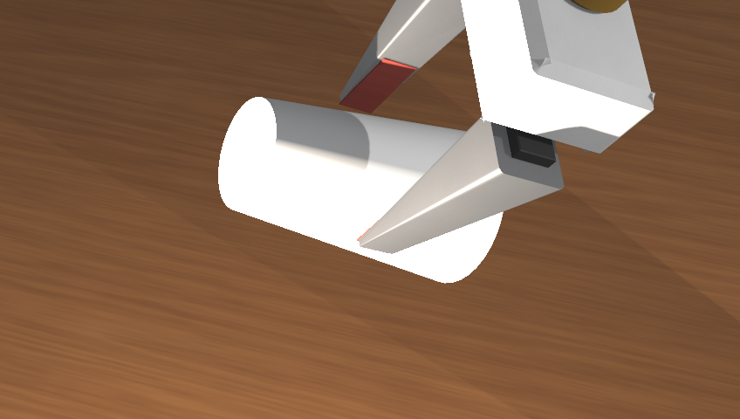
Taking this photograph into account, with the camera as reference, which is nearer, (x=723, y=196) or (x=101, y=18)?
(x=723, y=196)

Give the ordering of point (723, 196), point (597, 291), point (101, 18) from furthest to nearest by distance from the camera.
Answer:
point (101, 18), point (723, 196), point (597, 291)

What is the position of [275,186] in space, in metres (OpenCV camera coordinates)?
(-0.040, -0.010, 0.707)

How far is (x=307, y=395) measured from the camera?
1161 millimetres

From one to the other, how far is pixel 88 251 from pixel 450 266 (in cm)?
58.0

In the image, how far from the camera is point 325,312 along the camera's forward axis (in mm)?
1224

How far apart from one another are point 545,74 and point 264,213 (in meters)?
0.16

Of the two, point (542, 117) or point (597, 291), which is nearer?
point (542, 117)

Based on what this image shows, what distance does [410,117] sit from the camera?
140.1 centimetres

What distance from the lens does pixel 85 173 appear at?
1.35 meters

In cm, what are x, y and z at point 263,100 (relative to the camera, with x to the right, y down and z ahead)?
(-4.6, -4.7, 72.1)

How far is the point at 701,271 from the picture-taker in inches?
49.16

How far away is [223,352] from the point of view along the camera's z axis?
119.5cm

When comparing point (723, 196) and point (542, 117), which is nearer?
point (542, 117)

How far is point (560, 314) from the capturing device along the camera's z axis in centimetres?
121.7

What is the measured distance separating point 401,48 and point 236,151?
8.6cm

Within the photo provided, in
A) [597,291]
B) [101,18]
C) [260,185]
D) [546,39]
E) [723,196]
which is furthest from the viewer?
[101,18]

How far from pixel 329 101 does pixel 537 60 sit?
81.9 centimetres

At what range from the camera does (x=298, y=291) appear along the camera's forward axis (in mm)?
1242

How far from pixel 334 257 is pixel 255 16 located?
0.34 meters

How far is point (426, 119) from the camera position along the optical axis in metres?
1.40

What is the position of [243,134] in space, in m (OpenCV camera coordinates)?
(-0.055, -0.033, 0.730)

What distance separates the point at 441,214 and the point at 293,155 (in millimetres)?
71
